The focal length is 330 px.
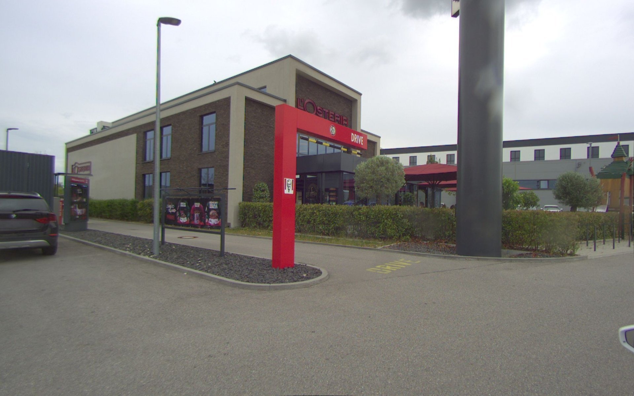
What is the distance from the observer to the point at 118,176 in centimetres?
2504

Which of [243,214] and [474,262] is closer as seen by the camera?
[474,262]

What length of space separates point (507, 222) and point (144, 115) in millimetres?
22786

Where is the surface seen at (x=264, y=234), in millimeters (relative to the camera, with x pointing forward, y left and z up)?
(12583, 2132, -1274)

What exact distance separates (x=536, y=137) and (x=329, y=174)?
170ft

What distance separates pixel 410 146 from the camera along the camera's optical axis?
7637 centimetres

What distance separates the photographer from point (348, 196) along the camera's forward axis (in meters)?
65.8

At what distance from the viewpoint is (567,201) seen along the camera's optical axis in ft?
48.2

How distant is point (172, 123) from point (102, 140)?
1167 centimetres

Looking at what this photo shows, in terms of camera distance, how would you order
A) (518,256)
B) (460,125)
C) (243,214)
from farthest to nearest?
(243,214), (460,125), (518,256)

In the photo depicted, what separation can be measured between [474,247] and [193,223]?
7930 mm

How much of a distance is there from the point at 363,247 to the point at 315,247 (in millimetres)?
1419

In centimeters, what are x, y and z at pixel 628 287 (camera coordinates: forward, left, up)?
(566, -538, -146)

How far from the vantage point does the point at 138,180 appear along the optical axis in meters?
22.9

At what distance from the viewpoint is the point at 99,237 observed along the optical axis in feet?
36.1

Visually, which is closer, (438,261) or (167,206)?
(438,261)

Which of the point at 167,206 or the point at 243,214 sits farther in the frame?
the point at 243,214

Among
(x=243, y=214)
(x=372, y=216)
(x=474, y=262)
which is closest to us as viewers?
(x=474, y=262)

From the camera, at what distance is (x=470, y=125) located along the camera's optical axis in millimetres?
9316

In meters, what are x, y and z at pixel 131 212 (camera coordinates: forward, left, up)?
(21.39, 12.37, -0.73)

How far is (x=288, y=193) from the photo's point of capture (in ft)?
22.0

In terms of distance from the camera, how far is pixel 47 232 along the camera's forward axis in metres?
7.60

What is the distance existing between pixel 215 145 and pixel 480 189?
42.7 feet
